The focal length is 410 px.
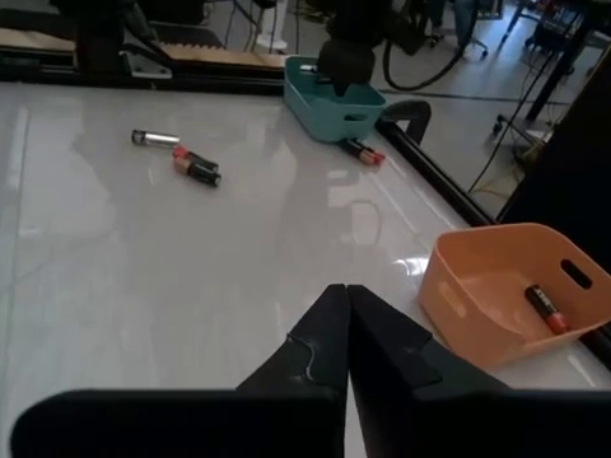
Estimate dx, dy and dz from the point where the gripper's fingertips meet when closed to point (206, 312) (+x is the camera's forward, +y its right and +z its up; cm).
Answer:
(18.9, -8.1, -4.1)

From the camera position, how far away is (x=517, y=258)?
0.392 m

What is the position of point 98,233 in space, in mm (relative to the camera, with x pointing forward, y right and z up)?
(330, -166, -4)

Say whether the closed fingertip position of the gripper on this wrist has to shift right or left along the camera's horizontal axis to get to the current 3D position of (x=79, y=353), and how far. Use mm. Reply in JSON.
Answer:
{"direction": "left", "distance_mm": 150}

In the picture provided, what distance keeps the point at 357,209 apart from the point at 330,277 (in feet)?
0.365

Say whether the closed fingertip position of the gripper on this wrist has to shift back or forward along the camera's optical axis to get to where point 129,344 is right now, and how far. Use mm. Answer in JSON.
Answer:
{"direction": "forward", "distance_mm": 156}

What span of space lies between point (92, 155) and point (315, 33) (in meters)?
3.686

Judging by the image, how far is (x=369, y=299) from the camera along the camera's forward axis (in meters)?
0.094

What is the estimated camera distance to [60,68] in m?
0.491

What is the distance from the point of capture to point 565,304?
0.364m

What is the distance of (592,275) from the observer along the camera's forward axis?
351 mm

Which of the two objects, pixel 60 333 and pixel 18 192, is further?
pixel 18 192

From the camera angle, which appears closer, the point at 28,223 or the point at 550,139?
the point at 28,223

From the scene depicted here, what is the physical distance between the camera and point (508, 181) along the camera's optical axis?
2395 millimetres

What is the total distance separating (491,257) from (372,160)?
196 mm

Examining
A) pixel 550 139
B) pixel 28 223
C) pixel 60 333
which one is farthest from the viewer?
pixel 550 139

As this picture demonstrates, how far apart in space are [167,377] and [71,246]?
0.136 metres

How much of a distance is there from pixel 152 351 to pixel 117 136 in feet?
0.878

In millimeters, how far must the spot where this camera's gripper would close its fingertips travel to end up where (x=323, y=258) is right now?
260

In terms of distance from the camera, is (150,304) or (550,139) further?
(550,139)

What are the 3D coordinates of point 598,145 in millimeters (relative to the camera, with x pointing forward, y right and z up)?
(1264, 904, 257)

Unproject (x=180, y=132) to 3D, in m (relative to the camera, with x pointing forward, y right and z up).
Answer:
(0.472, -0.144, 0.110)

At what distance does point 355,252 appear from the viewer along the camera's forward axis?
1.270 feet

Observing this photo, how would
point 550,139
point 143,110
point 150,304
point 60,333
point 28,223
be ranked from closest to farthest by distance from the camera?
point 60,333 → point 150,304 → point 28,223 → point 143,110 → point 550,139

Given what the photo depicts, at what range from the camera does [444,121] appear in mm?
2901

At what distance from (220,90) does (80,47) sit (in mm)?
175

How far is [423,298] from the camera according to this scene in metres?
0.342
